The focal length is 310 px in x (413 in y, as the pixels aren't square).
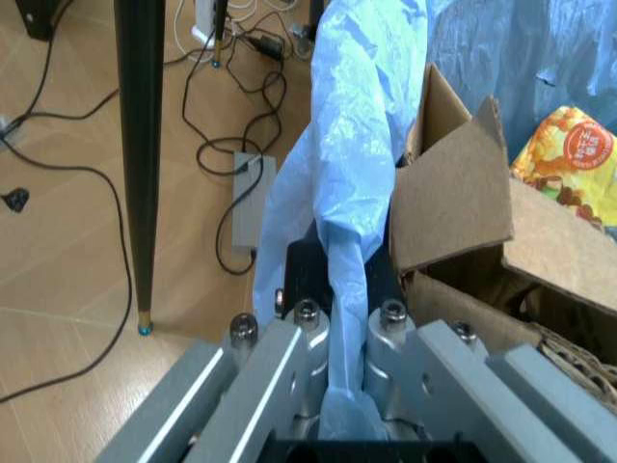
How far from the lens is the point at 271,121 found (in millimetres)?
1119

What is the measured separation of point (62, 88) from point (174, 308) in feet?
2.102

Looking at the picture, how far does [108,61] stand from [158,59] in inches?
34.34

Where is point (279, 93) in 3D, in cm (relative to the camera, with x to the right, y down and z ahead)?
(-10.1, -40.1, 118.3)

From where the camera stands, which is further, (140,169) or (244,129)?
(244,129)

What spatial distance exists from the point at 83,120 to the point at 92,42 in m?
0.250

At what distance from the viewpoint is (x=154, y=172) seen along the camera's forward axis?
1.498 ft

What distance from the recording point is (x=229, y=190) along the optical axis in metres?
0.965

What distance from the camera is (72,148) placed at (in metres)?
0.884

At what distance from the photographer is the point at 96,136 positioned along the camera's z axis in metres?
0.917

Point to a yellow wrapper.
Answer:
(568, 159)

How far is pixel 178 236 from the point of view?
2.853 feet

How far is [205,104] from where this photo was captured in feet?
3.497

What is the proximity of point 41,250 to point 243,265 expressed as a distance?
19.50 inches

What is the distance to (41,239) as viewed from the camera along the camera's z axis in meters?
0.778

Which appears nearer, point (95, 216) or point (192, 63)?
point (95, 216)

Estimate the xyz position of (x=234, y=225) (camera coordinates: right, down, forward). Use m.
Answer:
(-0.202, -0.019, 0.890)

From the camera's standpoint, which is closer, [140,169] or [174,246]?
[140,169]
